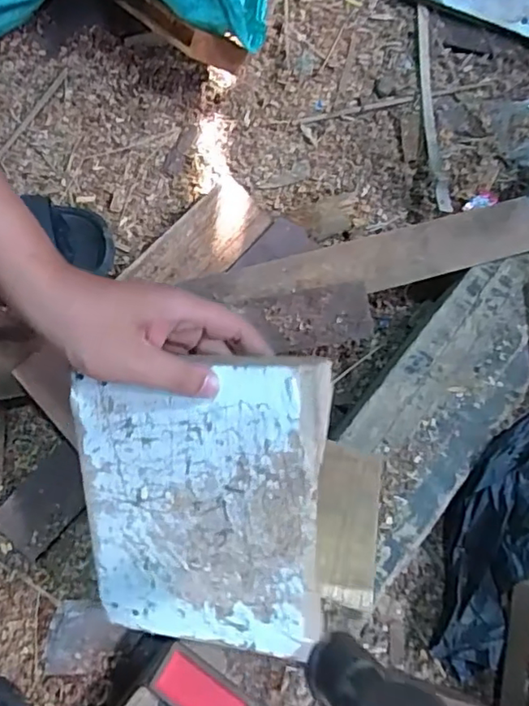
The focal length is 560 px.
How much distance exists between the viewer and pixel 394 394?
58.8cm

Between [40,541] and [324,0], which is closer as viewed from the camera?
[40,541]

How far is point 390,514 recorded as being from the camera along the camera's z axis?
0.552 meters

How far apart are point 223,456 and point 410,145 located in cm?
54.0

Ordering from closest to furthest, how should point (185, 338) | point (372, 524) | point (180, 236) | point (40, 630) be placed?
point (185, 338) → point (372, 524) → point (40, 630) → point (180, 236)

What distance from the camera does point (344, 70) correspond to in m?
0.759

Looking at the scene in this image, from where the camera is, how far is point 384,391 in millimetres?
587

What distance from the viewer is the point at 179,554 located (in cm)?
42.2

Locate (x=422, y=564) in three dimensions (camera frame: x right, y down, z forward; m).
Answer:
(0.151, 0.208, 0.606)

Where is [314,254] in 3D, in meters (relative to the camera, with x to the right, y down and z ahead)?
(0.050, -0.109, 0.617)

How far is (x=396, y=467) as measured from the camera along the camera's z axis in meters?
0.566

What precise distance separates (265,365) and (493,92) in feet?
2.076

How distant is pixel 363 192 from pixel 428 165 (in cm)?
9.5

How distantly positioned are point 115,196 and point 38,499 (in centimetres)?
36.3

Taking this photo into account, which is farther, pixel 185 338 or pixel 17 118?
pixel 17 118

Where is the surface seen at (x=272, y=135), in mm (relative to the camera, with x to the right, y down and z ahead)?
(7, -288, 728)

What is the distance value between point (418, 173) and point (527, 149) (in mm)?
141

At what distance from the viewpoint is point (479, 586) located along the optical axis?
58.2 cm

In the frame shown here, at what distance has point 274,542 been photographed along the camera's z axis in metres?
0.404

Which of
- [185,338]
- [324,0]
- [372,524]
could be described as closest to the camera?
[185,338]

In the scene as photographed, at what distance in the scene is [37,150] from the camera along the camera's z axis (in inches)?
26.42

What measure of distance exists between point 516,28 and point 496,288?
0.416 m
